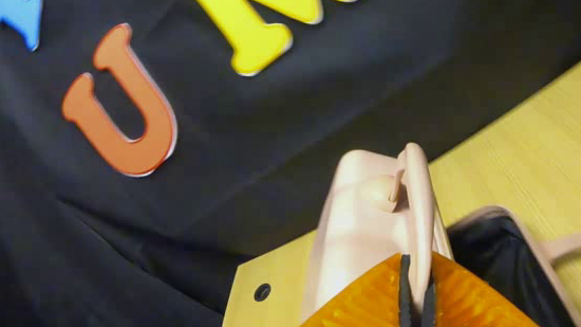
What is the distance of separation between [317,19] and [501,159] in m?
0.38

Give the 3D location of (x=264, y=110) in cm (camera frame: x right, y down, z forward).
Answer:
(-4.5, -9.7, 55.6)

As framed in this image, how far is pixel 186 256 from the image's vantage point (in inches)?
32.31

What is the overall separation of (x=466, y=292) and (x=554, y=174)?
37.4 centimetres

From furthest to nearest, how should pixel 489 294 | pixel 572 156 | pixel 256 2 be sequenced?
pixel 256 2 > pixel 572 156 > pixel 489 294

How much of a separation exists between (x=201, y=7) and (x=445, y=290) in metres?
0.54

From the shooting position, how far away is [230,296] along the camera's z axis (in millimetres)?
713

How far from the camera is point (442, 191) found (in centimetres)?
50.0

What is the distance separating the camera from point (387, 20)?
1.401 feet

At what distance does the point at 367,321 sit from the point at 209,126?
54.8 cm

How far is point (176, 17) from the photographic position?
1.652 ft

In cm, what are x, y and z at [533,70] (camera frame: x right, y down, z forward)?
(39.1, -16.8, 41.9)

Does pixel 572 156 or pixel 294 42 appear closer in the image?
pixel 572 156

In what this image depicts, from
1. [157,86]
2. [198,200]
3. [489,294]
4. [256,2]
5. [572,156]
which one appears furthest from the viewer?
[198,200]

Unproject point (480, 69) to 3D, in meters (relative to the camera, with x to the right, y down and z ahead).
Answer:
(0.290, -0.165, 0.439)

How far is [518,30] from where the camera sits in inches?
15.18

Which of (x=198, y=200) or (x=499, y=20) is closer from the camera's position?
(x=499, y=20)

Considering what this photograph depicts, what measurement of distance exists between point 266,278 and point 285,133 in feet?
1.16

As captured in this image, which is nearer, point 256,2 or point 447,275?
point 447,275

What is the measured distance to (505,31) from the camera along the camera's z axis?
0.39m

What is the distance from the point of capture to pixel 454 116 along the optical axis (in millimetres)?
498

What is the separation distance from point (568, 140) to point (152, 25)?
0.71 meters

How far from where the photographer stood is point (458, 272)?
0.368 ft
